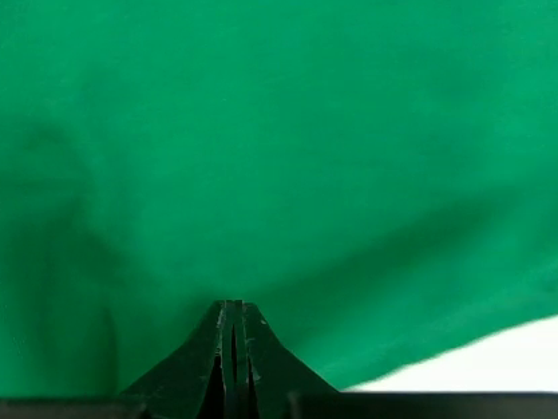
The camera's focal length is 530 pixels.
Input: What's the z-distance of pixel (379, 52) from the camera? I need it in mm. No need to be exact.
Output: 138
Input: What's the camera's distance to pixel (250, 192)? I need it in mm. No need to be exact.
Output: 144
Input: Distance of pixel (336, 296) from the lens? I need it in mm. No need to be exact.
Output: 166
